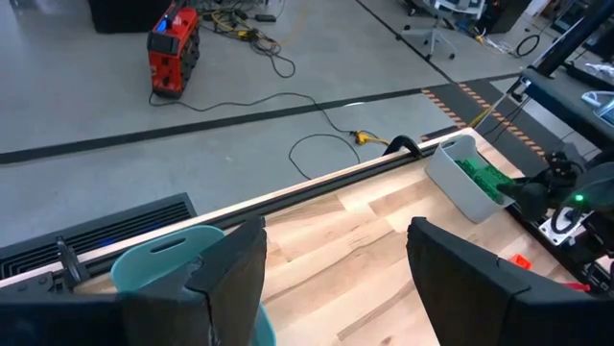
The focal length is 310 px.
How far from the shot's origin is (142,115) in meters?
1.766

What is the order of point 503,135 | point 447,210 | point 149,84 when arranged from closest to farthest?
1. point 447,210
2. point 149,84
3. point 503,135

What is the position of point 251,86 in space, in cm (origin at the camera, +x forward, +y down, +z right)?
(219.8, -62.9, -40.9)

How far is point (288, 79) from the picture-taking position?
237.6cm

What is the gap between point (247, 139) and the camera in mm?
1854

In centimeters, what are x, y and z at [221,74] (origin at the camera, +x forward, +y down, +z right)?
(220.3, -72.1, -62.9)

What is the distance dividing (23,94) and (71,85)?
22.1 centimetres

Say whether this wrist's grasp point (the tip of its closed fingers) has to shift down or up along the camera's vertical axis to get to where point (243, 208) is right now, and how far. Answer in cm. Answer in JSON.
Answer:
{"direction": "down", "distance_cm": 3.8}

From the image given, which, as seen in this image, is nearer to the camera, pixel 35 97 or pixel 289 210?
pixel 289 210

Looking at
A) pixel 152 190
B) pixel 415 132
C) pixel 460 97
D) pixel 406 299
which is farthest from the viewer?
pixel 460 97

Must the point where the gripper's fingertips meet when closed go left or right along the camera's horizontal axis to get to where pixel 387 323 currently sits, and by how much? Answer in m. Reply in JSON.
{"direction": "right", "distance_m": 0.114}

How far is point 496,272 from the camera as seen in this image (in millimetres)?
66

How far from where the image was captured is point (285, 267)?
51.3cm

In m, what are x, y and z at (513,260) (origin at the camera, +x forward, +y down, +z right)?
(0.633, 0.174, 0.420)

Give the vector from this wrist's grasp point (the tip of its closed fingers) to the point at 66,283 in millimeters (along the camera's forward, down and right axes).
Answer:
(290, 120, -326)

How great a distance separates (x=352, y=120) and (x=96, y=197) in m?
1.613

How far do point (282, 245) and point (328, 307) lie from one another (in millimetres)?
125

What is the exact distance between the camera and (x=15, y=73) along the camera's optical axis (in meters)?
1.729

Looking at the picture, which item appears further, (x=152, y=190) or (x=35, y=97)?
(x=35, y=97)

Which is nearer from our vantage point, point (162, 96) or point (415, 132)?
point (162, 96)

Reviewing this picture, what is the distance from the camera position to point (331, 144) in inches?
79.36

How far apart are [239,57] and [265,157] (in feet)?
3.433

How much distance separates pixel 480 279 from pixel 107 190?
1664mm

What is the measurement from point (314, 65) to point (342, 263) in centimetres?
232.3

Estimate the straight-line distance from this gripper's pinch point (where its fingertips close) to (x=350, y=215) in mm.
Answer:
517

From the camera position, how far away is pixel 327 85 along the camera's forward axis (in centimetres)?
247.0

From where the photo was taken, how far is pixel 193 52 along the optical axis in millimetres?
2004
